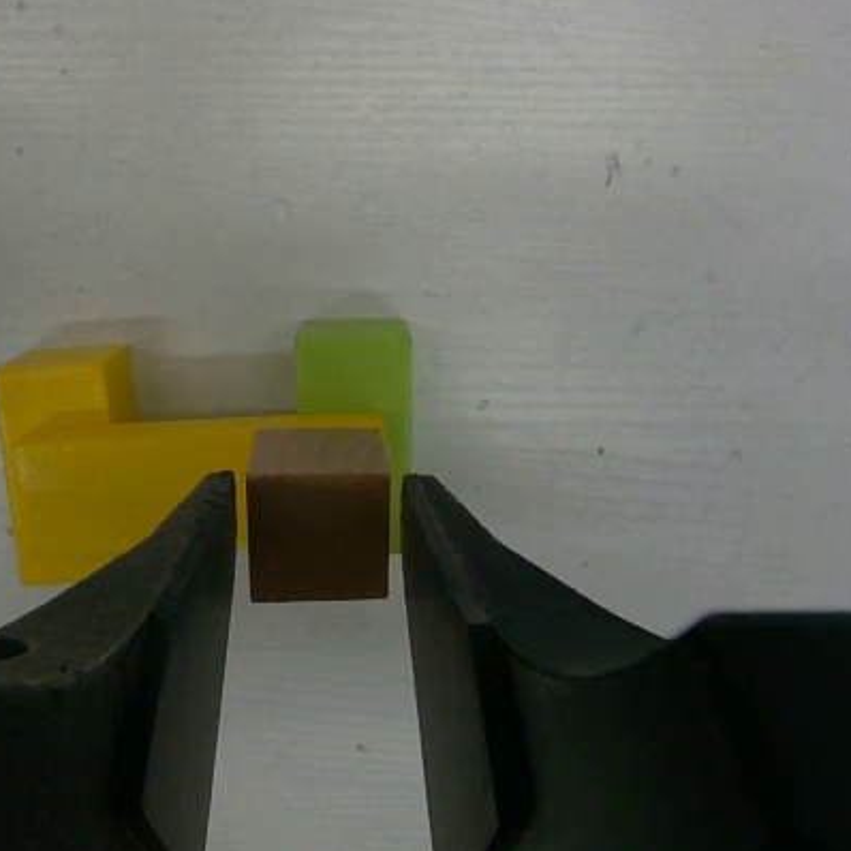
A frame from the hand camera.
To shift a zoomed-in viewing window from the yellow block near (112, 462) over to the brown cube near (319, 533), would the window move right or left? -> Right.
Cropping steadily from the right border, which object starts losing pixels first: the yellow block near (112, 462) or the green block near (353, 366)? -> The green block.
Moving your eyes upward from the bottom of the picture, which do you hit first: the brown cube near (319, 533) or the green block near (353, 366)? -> The brown cube.
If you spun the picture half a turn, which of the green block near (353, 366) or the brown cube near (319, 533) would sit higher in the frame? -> The brown cube.
